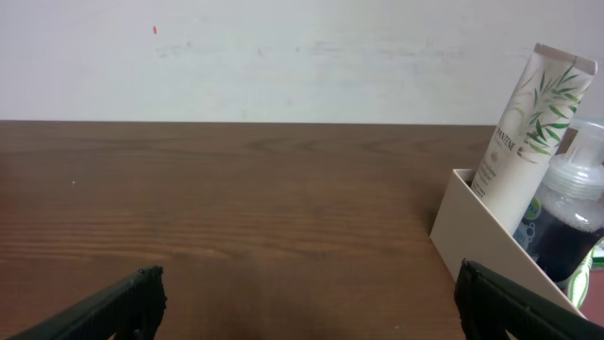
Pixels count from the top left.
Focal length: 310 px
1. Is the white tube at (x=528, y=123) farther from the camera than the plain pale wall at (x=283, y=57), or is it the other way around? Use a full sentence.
Comparing how far the white tube at (x=528, y=123) and the plain pale wall at (x=283, y=57) are from the camera, the farther is the plain pale wall.
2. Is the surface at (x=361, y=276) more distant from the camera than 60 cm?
No.
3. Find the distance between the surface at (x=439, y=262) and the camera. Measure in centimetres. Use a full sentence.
Along the camera's viewing axis, the surface at (x=439, y=262) is 31.9 cm out.
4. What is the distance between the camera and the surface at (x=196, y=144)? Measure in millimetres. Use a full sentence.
The surface at (x=196, y=144) has a depth from the camera of 525 mm.
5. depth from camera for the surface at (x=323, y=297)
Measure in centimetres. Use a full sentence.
In this image, the depth of the surface at (x=323, y=297) is roughly 27.8 cm.
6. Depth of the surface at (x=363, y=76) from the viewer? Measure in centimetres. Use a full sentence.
From where the picture was taken, the surface at (x=363, y=76) is about 56.9 cm away.
